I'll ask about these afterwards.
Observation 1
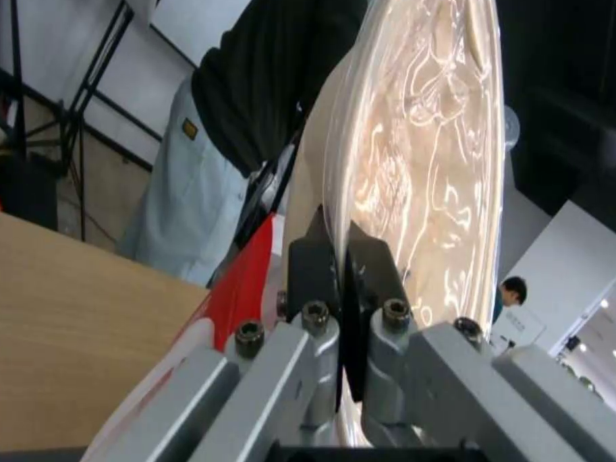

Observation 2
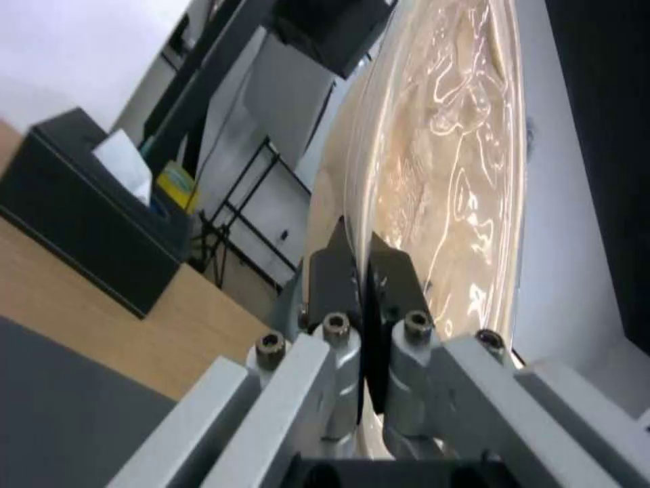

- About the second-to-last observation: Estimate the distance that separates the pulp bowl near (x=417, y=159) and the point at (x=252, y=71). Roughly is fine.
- 86 cm
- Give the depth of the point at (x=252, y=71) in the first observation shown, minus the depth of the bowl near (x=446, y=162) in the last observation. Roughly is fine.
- 77 cm
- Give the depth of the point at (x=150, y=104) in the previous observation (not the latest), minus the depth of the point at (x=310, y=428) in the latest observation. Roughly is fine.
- 233 cm
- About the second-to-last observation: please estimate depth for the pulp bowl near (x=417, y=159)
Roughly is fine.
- 18 cm
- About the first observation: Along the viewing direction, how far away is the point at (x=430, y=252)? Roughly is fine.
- 19 cm
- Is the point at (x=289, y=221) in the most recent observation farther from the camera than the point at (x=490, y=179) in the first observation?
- Yes
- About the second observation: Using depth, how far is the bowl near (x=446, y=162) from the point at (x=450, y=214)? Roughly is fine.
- 2 cm
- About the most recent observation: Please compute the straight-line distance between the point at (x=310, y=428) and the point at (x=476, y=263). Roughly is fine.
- 14 cm
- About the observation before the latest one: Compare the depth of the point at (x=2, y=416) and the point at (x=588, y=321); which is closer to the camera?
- The point at (x=2, y=416)
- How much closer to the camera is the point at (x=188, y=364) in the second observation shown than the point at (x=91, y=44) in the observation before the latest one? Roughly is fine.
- 156 cm
